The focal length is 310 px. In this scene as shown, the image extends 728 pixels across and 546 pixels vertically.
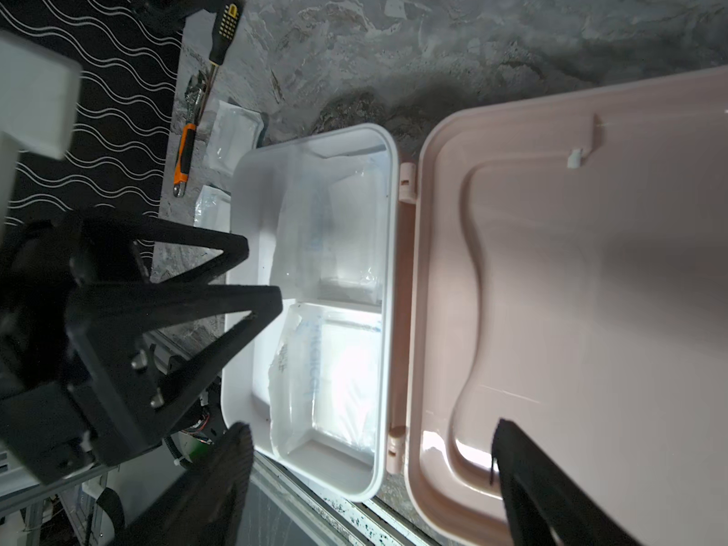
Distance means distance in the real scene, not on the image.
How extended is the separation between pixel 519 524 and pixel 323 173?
0.709 ft

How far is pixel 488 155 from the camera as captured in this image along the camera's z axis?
0.566ft

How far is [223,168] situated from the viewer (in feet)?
1.57

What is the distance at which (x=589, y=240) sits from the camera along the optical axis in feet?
0.51

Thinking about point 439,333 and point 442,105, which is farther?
point 442,105

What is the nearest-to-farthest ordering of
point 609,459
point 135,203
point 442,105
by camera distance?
point 609,459 < point 442,105 < point 135,203

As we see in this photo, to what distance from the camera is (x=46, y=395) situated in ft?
0.41

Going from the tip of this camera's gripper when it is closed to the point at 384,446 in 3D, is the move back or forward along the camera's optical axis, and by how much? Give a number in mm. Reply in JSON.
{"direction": "forward", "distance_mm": 85}

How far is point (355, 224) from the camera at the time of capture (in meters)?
0.22

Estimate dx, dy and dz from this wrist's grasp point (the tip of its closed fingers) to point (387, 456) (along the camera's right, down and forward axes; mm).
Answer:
(9, 51, 85)

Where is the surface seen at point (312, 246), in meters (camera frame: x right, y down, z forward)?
(-0.040, -0.020, 0.243)

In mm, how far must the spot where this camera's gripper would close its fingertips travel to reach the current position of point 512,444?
39

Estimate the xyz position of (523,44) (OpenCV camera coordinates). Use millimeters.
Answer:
(138, -184, 255)

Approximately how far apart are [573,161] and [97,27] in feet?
2.49

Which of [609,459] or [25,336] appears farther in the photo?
[609,459]

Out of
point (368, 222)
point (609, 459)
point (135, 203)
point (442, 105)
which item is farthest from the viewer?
point (135, 203)

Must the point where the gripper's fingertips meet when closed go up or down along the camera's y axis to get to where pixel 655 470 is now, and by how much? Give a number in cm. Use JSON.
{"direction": "down", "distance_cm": 3.9}

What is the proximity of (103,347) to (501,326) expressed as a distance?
189 millimetres

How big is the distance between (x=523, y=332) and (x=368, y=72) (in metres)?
0.31

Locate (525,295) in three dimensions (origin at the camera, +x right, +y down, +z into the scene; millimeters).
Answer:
(92, 12, 170)

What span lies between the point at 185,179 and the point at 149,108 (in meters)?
0.20

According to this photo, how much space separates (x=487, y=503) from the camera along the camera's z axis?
17.3cm

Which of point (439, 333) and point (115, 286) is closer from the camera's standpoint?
point (115, 286)

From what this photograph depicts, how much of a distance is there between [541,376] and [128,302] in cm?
20.4

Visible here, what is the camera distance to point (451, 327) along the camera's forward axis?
185 mm

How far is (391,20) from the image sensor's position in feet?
1.07

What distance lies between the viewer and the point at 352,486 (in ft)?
0.64
